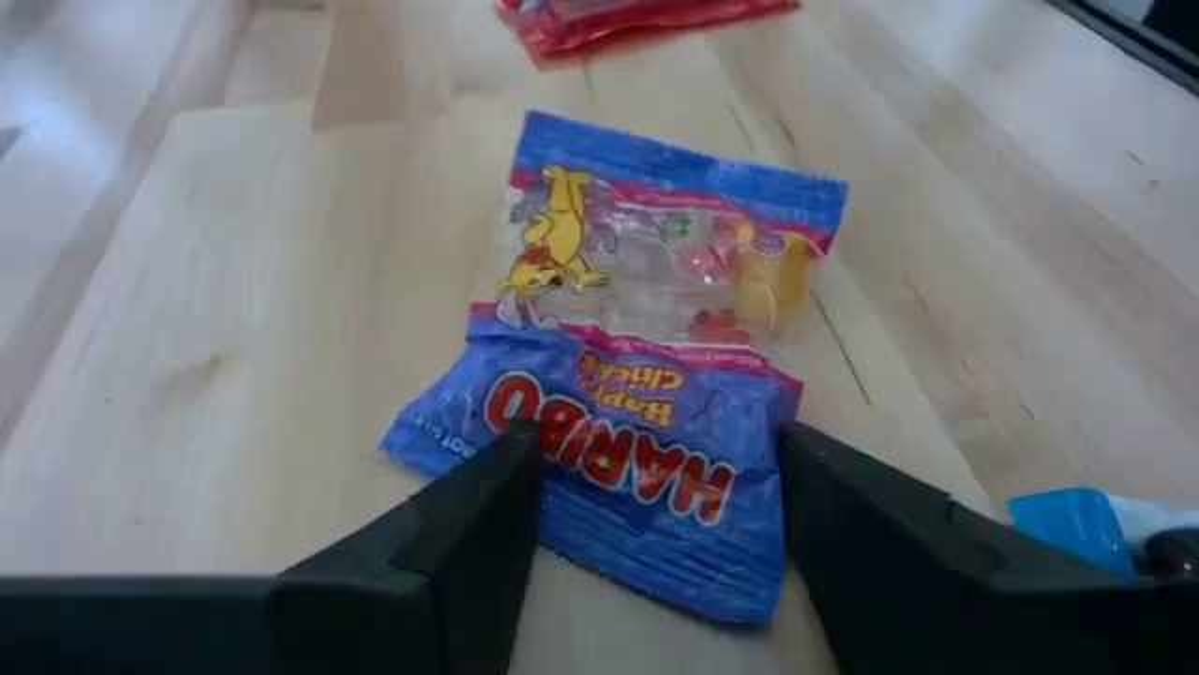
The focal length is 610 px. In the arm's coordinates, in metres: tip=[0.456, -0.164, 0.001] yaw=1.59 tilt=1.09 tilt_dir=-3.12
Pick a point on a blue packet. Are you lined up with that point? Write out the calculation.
Blue packet: pixel (619, 336)
Going straight down, the gripper lands at: (660, 449)
Error right in the picture ≈ -0.008 m
Error up in the picture ≈ 0.019 m
Picture right, in the arm's axes = (cos(yaw), sin(yaw)) = (cos(1.59), sin(1.59)) = (-0.019, 1.000)
Picture up, in the arm's axes = (-sin(yaw), cos(yaw)) = (-1.000, -0.019)
Move = error right × picture right + error up × picture up = -0.008 × (-0.019, 1.000) + 0.019 × (-1.000, -0.019) = (-0.019, -0.008) m
Goal = tip + move = (0.456, -0.164) + (-0.019, -0.008) = (0.437, -0.172) m
Length of the move = √((-0.019)² + (-0.008)²) = 0.021 m
Lined up (within 0.02 m)? 0.021 ≥ 0.02, so no
